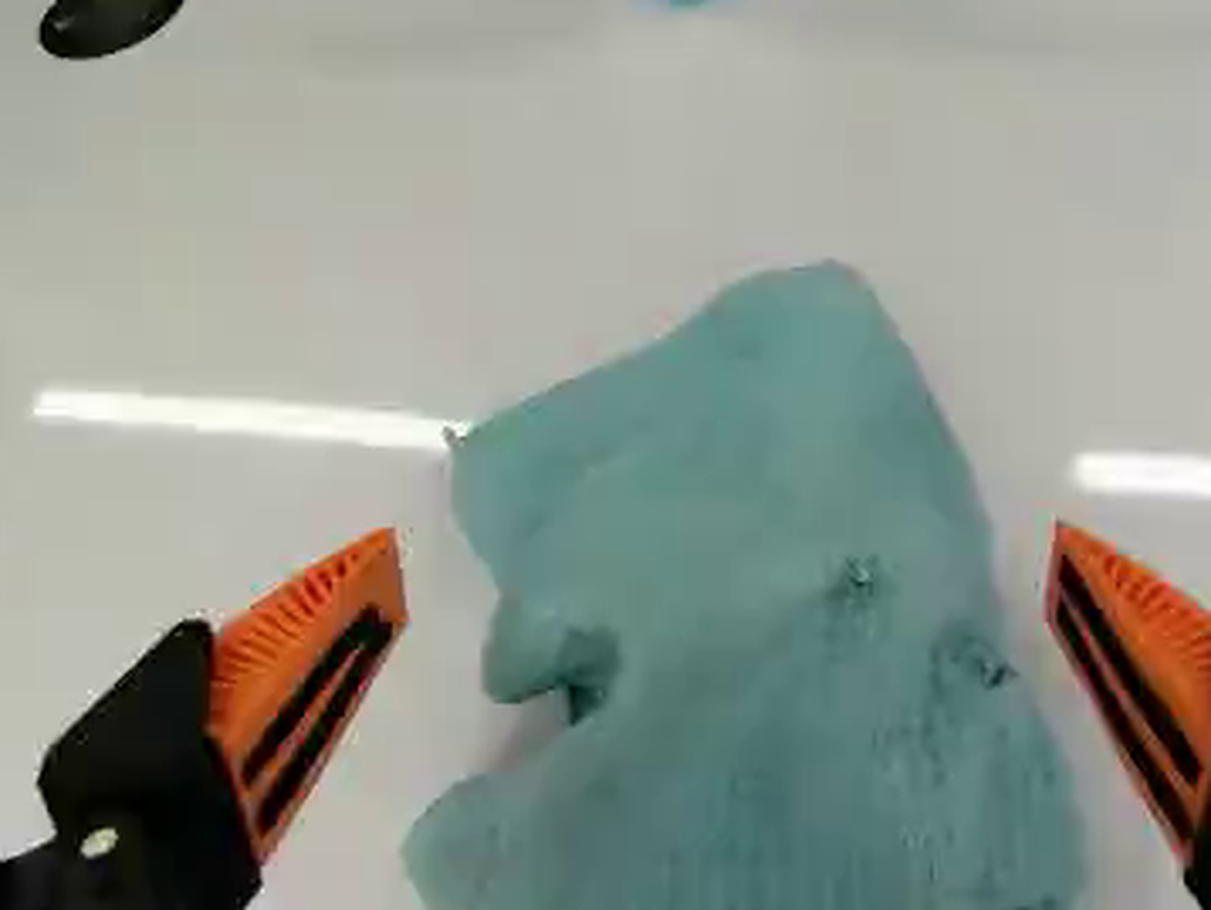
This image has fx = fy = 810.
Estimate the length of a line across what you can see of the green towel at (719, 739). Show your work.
Physical span ≈ 17.6 cm
Edge pixels: (410, 834), (998, 654)
Apparent span = √((998 − 410)² + (834 − 654)²) = 615 px
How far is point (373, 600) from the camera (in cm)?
17.0
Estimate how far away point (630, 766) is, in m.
0.21
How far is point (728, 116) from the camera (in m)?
0.40
